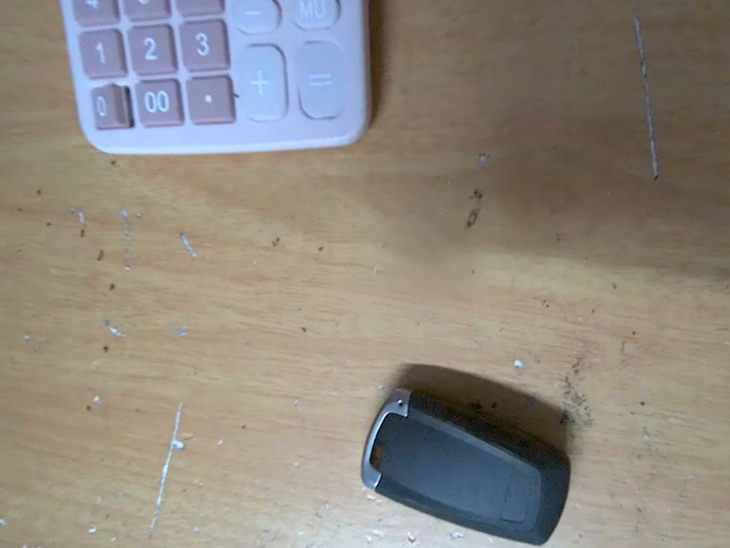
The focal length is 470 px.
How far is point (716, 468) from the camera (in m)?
0.169
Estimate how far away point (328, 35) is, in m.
0.165
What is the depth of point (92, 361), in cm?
21.0
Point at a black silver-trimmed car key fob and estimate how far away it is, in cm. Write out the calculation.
Position in the image: (485, 476)
Endpoints: (371, 430), (562, 509)
Size in pixels = sqrt((562 - 371)**2 + (509 - 430)**2) = 207 px
Actual size ~ 7.3 cm
Depth = focal length * actual size / size in pixels = 470 * 7.3 / 207 = 16.6 cm
